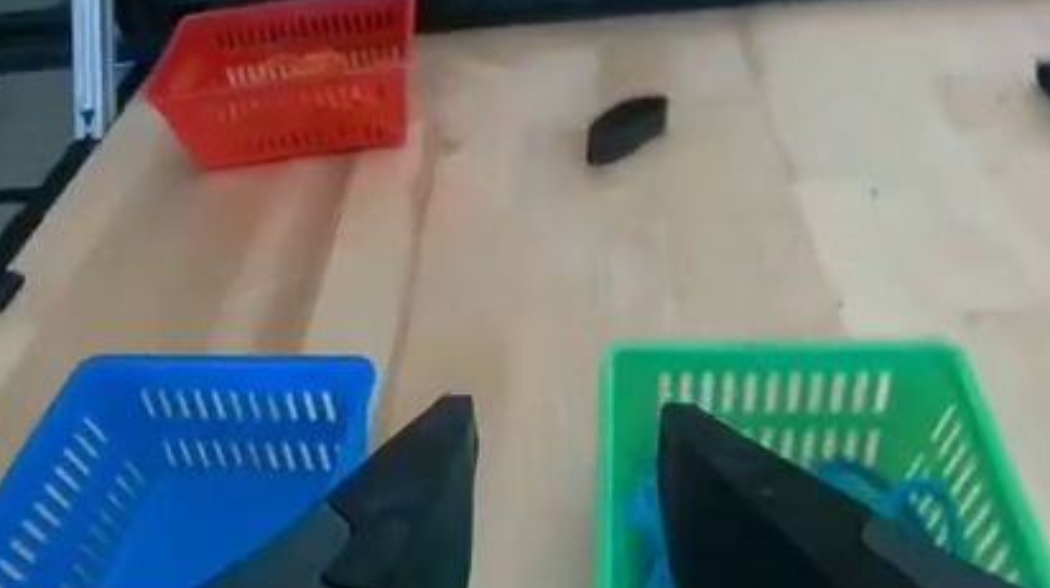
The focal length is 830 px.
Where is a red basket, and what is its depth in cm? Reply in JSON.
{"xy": [256, 57], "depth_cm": 54.9}
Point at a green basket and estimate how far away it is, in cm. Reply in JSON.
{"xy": [867, 400], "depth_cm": 26.9}
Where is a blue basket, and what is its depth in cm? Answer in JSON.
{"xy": [189, 449], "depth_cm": 31.4}
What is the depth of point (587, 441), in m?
0.32
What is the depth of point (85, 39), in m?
0.55
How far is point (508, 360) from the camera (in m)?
0.35
